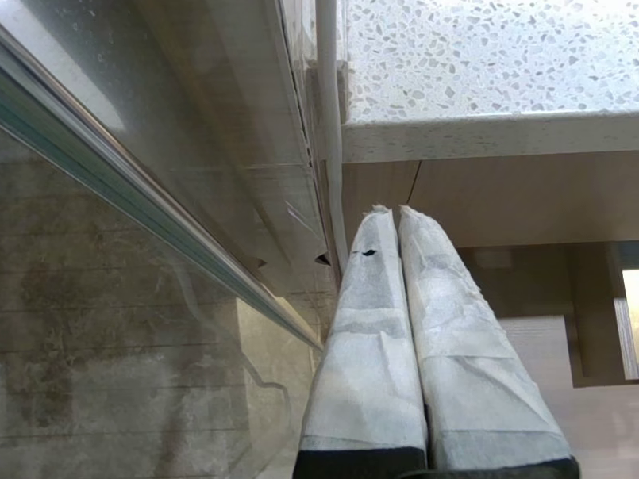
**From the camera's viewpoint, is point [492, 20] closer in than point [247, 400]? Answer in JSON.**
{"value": true}

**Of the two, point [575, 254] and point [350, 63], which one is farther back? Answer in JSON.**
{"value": "point [575, 254]"}

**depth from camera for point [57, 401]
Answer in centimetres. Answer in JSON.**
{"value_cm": 97.3}

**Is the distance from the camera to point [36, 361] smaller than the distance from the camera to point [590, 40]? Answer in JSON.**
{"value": false}

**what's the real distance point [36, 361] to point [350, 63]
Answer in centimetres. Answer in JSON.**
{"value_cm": 100.5}

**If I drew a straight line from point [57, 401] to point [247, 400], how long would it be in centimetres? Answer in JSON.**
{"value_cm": 35.4}

